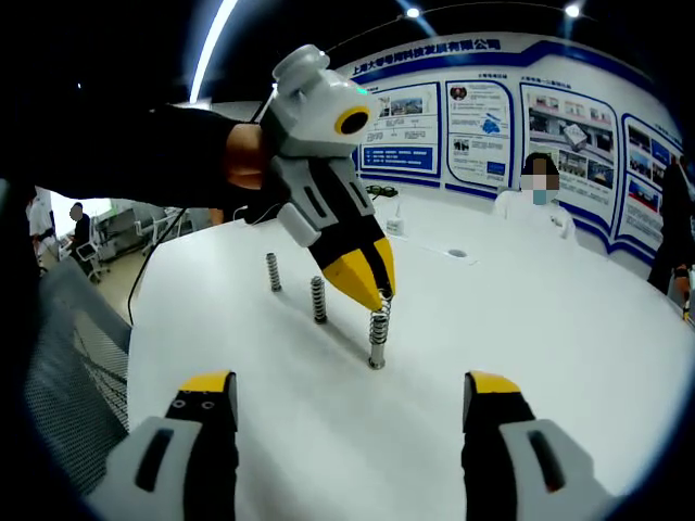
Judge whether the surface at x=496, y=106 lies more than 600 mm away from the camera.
Yes
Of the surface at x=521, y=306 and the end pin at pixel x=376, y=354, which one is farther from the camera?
The surface at x=521, y=306
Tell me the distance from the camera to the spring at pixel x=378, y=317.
180 mm
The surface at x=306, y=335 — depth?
246 mm
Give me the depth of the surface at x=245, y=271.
386 mm
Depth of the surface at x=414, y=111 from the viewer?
1943 mm
